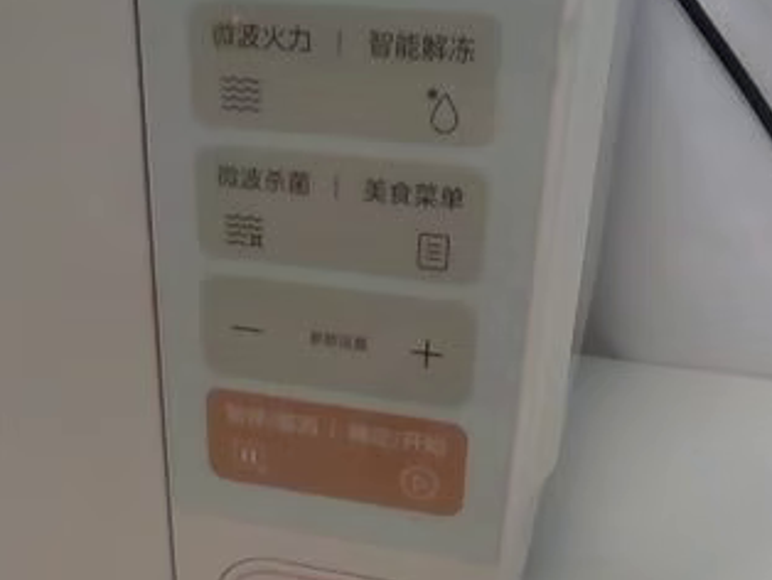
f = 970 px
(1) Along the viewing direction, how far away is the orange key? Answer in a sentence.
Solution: The photo places the orange key at a depth of 21.1 cm.
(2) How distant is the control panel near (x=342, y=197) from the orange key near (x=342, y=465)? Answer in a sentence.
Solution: The straight-line distance between the orange key and the control panel is 5.8 cm.
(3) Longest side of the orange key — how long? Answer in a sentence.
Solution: Measured along its longest side, the orange key is about 5.8 cm.
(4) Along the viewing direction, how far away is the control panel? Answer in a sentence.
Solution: Along the camera's viewing axis, the control panel is 18.5 cm out.
